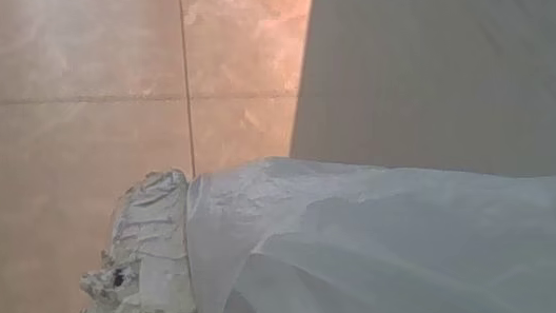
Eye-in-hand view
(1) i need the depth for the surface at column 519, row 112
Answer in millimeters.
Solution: 249 mm or so.
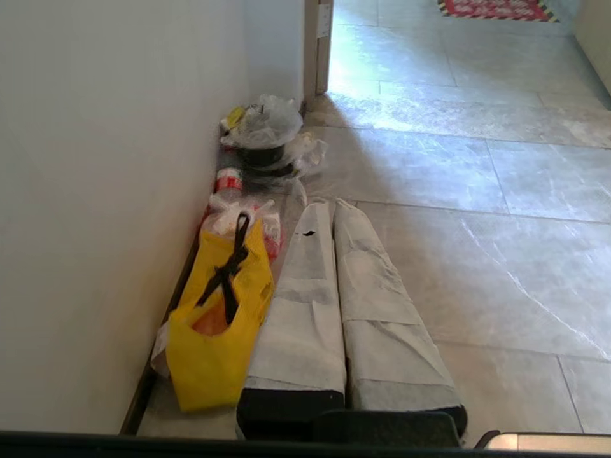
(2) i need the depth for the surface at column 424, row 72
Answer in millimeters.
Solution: 1727 mm or so.
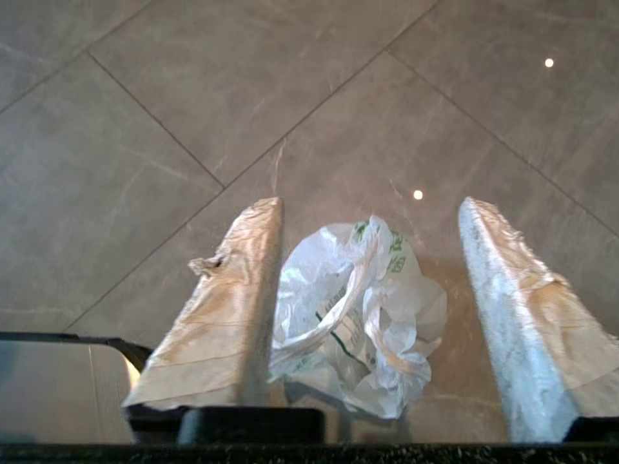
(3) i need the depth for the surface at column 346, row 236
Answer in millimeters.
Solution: 494 mm or so.
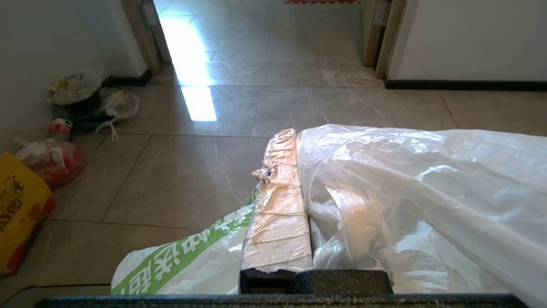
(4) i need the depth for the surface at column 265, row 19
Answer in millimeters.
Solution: 1968 mm or so.
